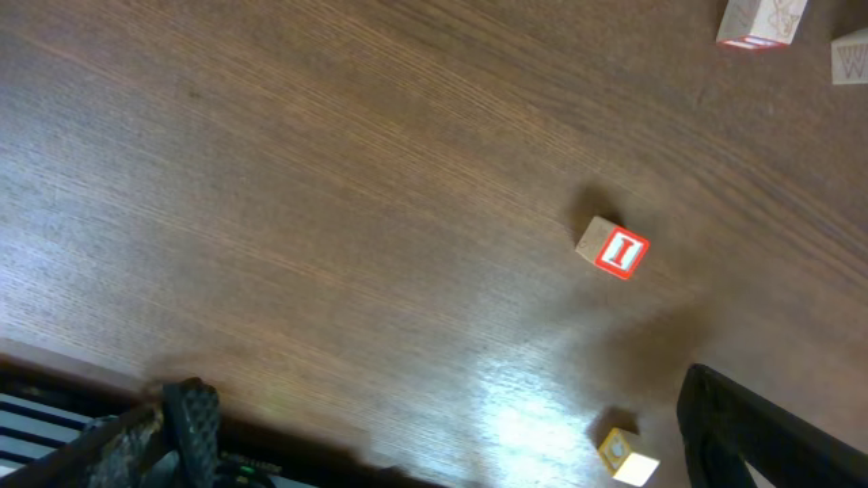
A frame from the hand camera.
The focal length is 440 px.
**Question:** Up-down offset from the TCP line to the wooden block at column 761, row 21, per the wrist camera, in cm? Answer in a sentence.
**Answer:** Aligning the fingers with the wooden block at column 761, row 21, as seen in the wrist camera, takes a vertical move of 7.8 centimeters up.

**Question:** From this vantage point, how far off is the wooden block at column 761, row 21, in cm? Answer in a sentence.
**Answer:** The depth at the wooden block at column 761, row 21 is 26.2 centimeters.

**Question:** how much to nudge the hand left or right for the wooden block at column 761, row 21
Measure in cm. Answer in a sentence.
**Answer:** Taken left-right from the claw, the wooden block at column 761, row 21 is located 19.7 centimeters to the right.

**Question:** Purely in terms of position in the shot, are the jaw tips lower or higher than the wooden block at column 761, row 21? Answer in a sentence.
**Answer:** The jaw tips are lower in the shot.

